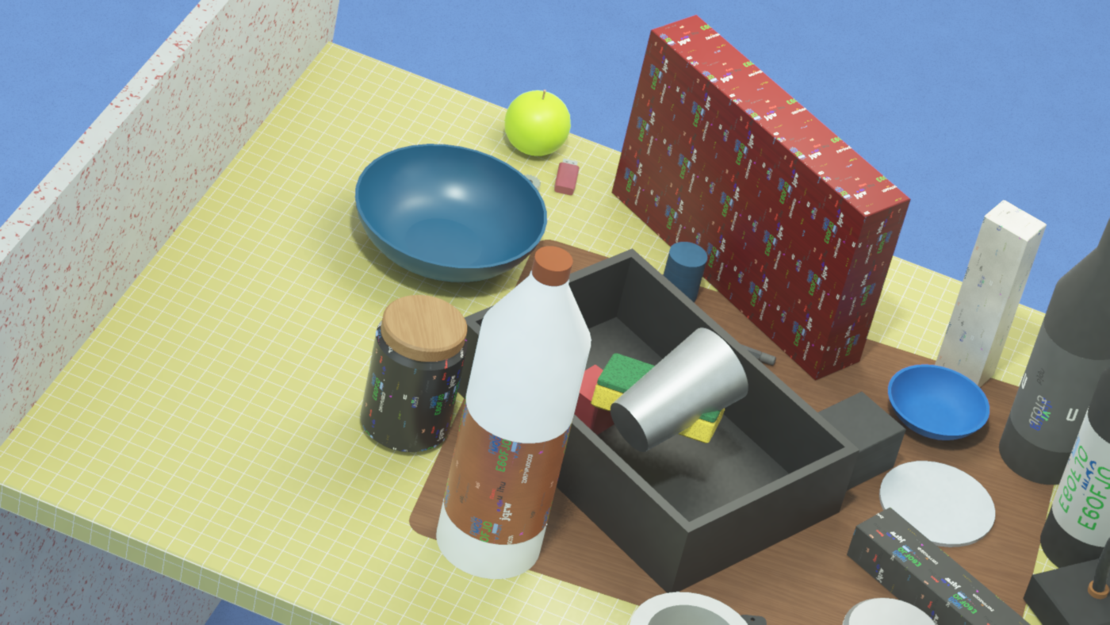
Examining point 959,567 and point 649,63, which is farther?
point 649,63

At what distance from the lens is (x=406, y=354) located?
2.843m

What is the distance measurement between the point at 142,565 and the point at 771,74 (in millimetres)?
2105

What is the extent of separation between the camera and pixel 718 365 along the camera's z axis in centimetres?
288.2

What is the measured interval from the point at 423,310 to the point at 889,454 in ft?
1.440

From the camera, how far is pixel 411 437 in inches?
114.02

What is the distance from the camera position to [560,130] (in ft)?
10.599

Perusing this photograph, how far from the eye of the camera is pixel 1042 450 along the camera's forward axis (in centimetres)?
300.7

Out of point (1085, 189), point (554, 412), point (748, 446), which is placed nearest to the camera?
point (554, 412)

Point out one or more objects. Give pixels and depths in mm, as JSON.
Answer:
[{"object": "bottle", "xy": [515, 423], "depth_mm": 2706}, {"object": "jar", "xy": [414, 373], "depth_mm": 2850}]

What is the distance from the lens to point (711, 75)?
3076 millimetres

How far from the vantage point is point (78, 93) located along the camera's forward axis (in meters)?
4.418

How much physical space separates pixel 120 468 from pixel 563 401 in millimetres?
397

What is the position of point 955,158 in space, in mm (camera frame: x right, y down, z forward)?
(547, -211, 4655)

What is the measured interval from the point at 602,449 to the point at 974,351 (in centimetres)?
42.5

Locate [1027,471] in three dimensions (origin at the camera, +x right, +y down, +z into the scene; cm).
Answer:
(41.9, 14.1, 302.7)

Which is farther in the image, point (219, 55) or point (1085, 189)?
point (1085, 189)

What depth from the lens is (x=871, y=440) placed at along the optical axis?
2.961 m
